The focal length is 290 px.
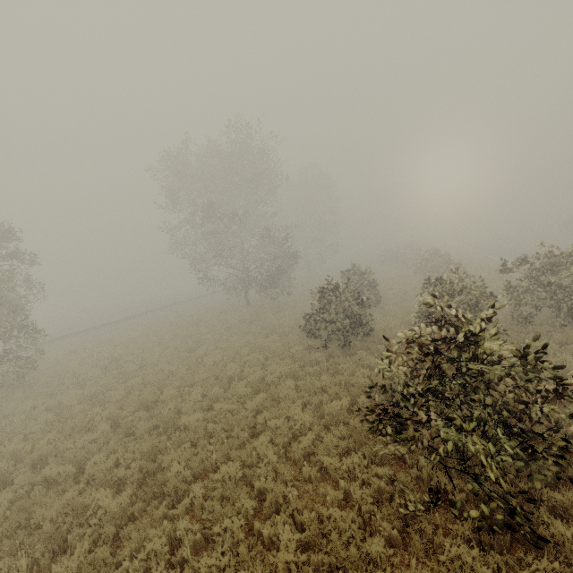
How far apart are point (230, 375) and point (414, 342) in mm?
9332

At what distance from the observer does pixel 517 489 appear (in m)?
5.44

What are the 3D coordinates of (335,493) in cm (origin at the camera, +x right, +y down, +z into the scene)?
(102, 432, 596)

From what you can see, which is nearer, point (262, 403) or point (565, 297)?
point (262, 403)

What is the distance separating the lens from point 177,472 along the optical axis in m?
7.82

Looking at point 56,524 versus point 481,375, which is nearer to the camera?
point 481,375

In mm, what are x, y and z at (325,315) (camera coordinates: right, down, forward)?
(1815, 1356, 13352)

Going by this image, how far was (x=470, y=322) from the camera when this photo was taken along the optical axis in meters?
5.17

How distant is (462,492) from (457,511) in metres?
0.39

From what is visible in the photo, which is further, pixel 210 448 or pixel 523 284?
pixel 523 284

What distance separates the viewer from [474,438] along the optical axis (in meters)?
4.22

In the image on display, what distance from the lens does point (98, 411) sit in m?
11.9

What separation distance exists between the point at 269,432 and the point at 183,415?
10.7 feet

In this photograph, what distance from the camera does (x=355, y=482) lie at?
21.2 ft

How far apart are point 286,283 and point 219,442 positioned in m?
18.5

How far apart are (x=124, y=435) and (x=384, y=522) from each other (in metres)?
8.77

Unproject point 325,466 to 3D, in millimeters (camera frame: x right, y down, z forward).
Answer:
(907, 4183, 6676)

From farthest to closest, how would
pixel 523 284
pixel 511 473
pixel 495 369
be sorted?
1. pixel 523 284
2. pixel 511 473
3. pixel 495 369

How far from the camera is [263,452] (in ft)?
24.4

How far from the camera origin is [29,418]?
1252cm

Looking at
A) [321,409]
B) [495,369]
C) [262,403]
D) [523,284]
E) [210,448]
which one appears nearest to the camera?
[495,369]
